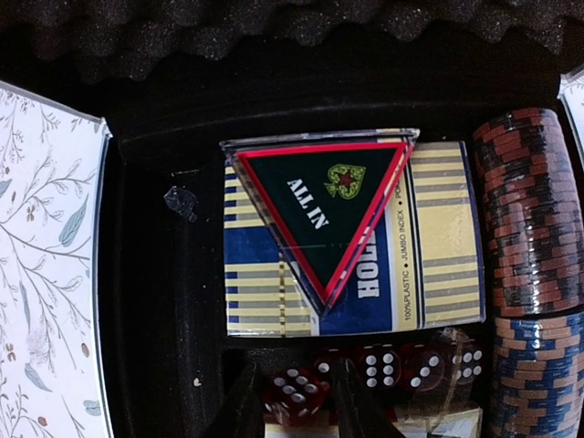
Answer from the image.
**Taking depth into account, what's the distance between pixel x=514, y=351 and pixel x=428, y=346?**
My estimate is 1.2in.

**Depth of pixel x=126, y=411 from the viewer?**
Close to 3.9in.

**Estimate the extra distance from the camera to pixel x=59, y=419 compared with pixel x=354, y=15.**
by 1.9in

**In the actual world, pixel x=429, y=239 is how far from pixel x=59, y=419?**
Estimated: 9.0in.

